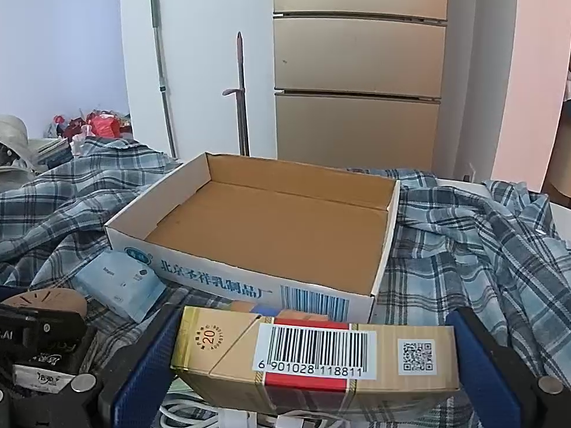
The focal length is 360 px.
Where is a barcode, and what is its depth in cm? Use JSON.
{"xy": [300, 299], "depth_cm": 24.8}
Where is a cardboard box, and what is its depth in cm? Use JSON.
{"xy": [254, 362], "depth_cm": 9.6}
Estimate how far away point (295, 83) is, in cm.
106.8
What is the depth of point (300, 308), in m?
0.25
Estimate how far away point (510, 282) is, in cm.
27.2
